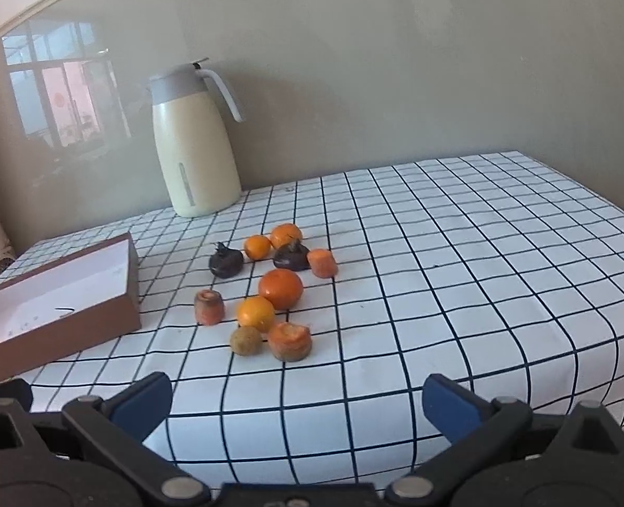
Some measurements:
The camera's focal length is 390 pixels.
The segment joining the jug located at (x=196, y=136) and the tray located at (x=45, y=332) has a length of 40.9 centimeters.
The segment joining point (x=393, y=342) and point (x=168, y=432) has a length of 19.7 centimeters.
The segment joining point (x=399, y=226) and point (x=510, y=434) has a length of 44.6 centimeters.
The segment joining point (x=212, y=337) and point (x=191, y=51) has a length of 57.9 centimeters.
The extra depth of the jug located at (x=196, y=136) over the tray located at (x=45, y=332) is 28.1 centimeters.
